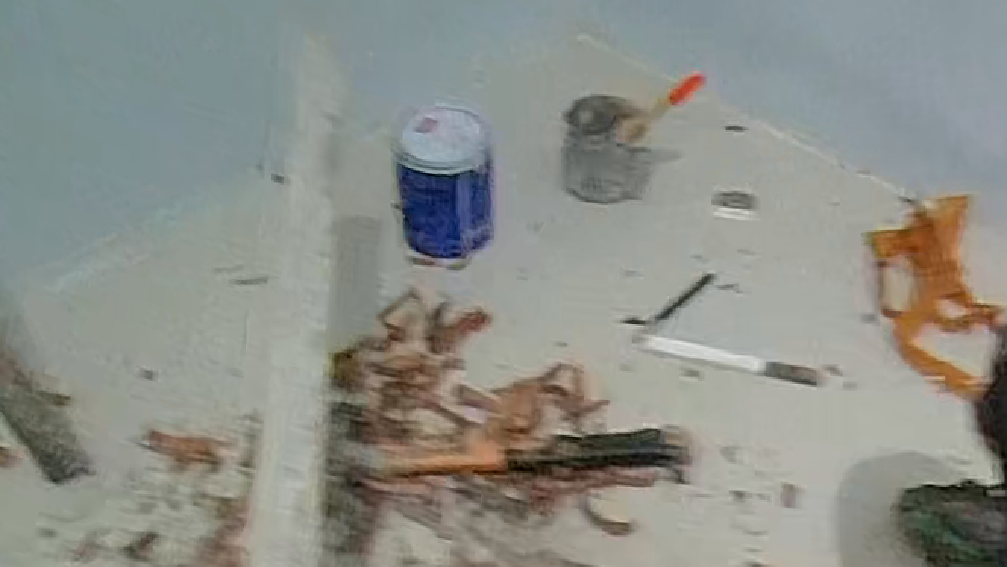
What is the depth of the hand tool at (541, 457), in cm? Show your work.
Edges: (389, 462), (689, 449)
Real size across the line of sight: about 26.5 cm
Size in the image = sqrt((689 - 389)^2 + (462 - 449)^2) = 300 px
Focal length: about 930 px
Distance from the camera = focal length * real size / size in the image = 930 * 26.5 / 300 = 82.2 cm
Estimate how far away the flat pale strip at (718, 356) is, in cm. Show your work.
Edges: (635, 339), (822, 379)
Real size across the line of sight: about 18.9 cm
Size in the image = sqrt((822 - 635)^2 + (379 - 339)^2) = 191 px
Distance from the camera = focal length * real size / size in the image = 930 * 18.9 / 191 = 92.0 cm
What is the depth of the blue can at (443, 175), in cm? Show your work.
Edges: (445, 103), (444, 266)
Real size across the line of sight: about 17.5 cm
Size in the image = sqrt((445 - 444)^2 + (266 - 103)^2) = 163 px
Distance from the camera = focal length * real size / size in the image = 930 * 17.5 / 163 = 99.8 cm
